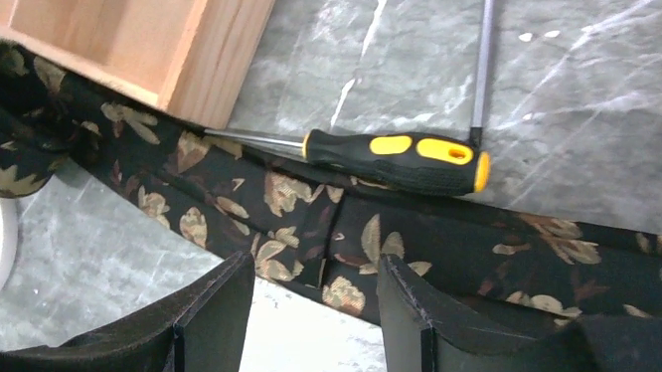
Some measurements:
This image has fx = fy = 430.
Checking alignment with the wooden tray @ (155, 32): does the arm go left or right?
left
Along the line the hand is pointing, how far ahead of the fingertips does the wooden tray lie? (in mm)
158 mm
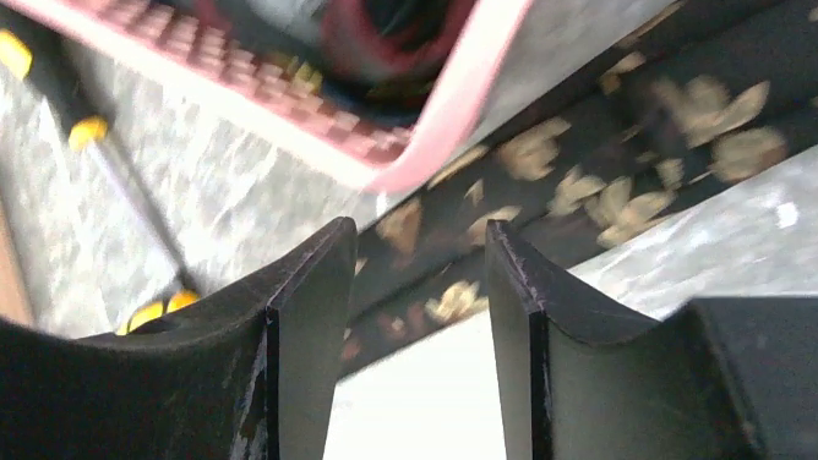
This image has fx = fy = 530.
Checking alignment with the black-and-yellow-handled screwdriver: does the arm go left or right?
left
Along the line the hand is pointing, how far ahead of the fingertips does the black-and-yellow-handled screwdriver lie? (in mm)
136 mm
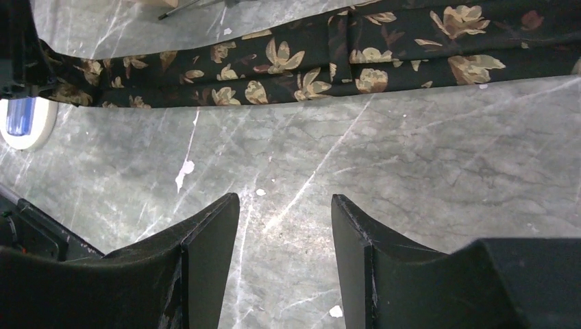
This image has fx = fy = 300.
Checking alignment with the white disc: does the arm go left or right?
left
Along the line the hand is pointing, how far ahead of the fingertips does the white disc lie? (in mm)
172 mm
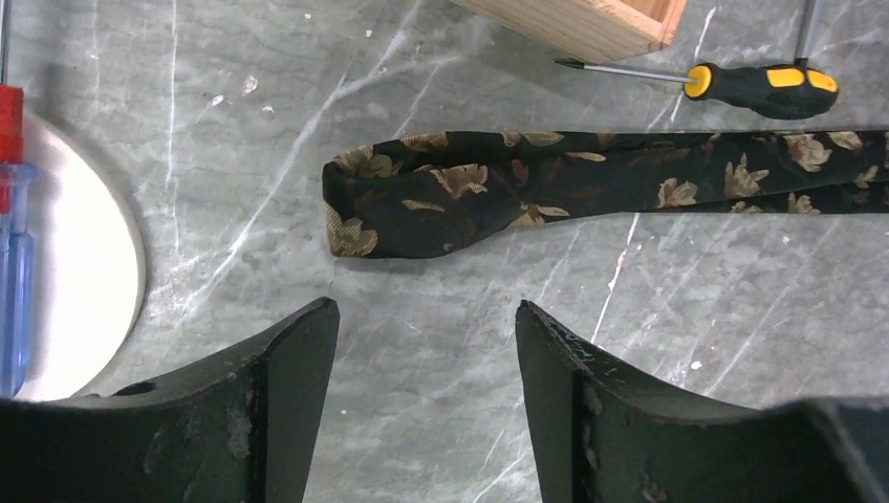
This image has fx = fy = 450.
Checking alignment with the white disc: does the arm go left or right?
left
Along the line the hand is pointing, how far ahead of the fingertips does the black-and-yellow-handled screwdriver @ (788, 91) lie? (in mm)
120 mm
